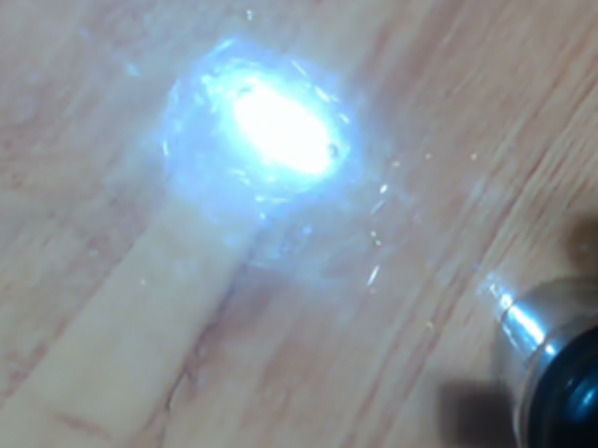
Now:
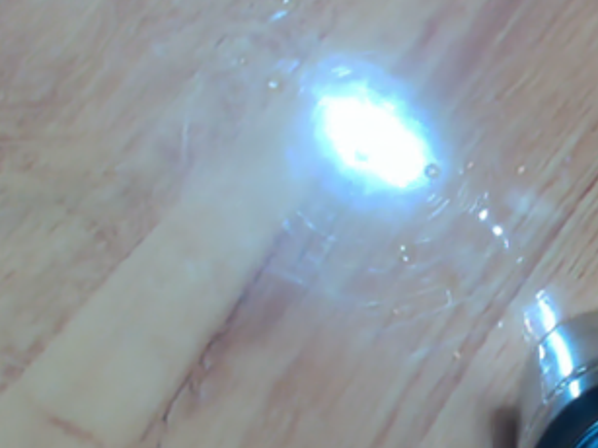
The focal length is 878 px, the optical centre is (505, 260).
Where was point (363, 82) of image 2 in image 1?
[325, 90]
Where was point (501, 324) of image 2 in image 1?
[466, 294]
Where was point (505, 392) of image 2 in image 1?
[475, 353]
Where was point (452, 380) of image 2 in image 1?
[427, 348]
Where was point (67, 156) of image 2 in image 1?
[54, 173]
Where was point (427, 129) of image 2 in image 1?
[387, 127]
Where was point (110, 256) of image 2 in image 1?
[103, 262]
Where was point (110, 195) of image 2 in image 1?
[98, 206]
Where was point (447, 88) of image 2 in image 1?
[402, 89]
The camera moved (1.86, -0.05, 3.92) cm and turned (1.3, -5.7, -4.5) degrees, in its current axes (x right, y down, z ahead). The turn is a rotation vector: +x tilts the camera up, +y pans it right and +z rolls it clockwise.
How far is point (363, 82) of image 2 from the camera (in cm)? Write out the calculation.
Same point in image 1: (325, 90)
Lens distortion: small
Without the rotation = (325, 90) rotated by (-1.3, 5.7, 4.5) degrees = (428, 103)
Disparity in x = 428 - 363 = 65 px
Pixels from centre = 428 - 505 = -77 px
Depth = (focal length × move right - pixels from centre × move ahead) / disparity = (878 × 1.86 - (-77) × 3.92) / 65 = (1633.08 - (-301.84)) / 65 = 1934.92 / 65 = 29.8 cm
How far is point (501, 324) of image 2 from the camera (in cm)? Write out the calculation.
Same point in image 1: (466, 294)
Lens distortion: small
Without the rotation = (466, 294) rotated by (-1.3, 5.7, 4.5) degrees = (550, 314)
Disparity in x = 550 - 501 = 49 px
Pixels from centre = 550 - 505 = 45 px
Depth = (focal length × move right - pixels from centre × move ahead) / disparity = (878 × 1.86 - 45 × 3.92) / 49 = (1633.08 - 176.4) / 49 = 1456.68 / 49 = 29.7 cm
